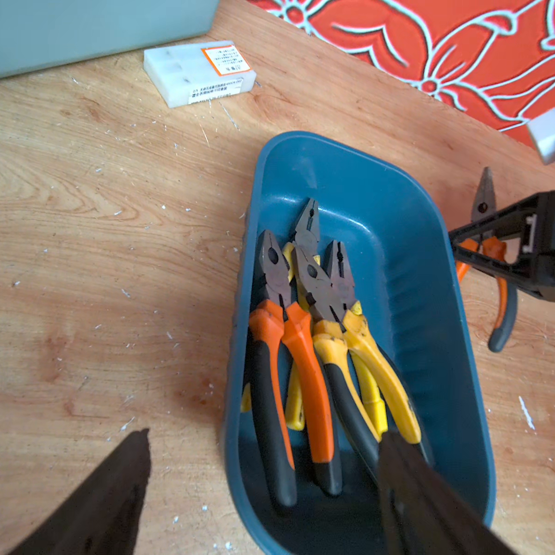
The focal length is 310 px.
(1) The blue tub at (379, 212), left of the hand or right of it?
Solution: right
(2) In the direction the gripper is pointing, how far off is the blue tub at (379, 212)? (Unit: millimetres) Just the number.
Solution: 213
